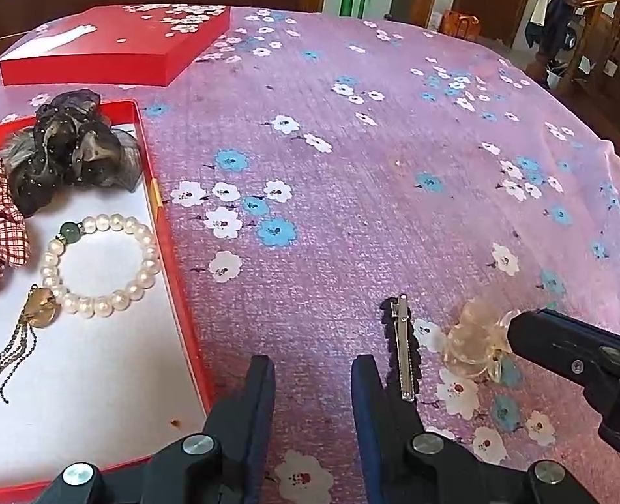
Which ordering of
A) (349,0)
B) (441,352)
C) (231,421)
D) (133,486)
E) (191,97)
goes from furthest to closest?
(349,0) → (191,97) → (441,352) → (231,421) → (133,486)

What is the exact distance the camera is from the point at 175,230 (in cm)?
22.7

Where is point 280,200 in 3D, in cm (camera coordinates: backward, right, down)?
(-26.2, -1.9, -3.4)

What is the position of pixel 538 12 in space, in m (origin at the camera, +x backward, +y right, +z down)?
(-2.086, 1.573, -1.683)

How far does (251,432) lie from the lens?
84 mm

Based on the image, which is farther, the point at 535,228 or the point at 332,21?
the point at 332,21

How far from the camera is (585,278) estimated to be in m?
0.252

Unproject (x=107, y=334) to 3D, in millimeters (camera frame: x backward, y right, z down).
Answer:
(-170, -96, 39)

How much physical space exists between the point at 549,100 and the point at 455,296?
20.58 inches

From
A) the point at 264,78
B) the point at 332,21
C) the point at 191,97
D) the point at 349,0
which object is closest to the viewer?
the point at 191,97

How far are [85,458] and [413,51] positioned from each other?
0.644 m

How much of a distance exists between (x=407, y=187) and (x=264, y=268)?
13.5cm

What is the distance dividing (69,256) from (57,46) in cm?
33.0

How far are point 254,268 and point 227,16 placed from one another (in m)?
0.452

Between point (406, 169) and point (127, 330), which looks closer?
point (127, 330)

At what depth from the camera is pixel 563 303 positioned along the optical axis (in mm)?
231

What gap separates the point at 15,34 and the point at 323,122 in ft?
2.601

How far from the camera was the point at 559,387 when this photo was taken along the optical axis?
0.610ft

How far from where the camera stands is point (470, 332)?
202 mm

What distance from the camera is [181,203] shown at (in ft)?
0.802

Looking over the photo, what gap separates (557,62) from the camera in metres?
2.437

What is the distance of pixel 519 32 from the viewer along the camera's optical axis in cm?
386.7

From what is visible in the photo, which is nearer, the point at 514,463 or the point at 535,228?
the point at 514,463
